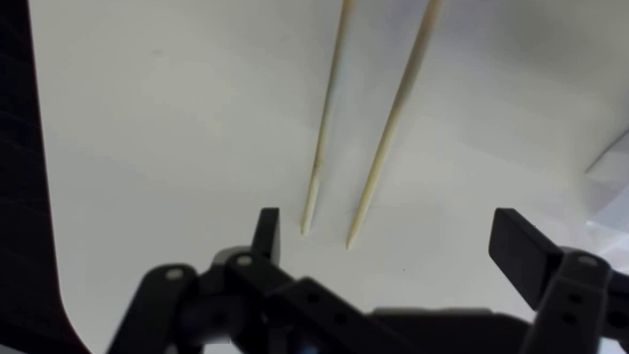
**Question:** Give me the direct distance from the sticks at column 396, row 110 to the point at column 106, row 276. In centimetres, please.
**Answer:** approx. 23.1 centimetres

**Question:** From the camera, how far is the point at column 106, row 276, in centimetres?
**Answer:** approx. 27.6 centimetres

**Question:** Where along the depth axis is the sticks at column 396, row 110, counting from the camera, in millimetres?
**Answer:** approx. 181 millimetres

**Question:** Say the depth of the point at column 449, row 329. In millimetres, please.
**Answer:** approx. 90 millimetres

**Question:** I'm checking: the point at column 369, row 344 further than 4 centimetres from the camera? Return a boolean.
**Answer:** true

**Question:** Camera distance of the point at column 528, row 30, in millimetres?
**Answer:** approx. 156 millimetres

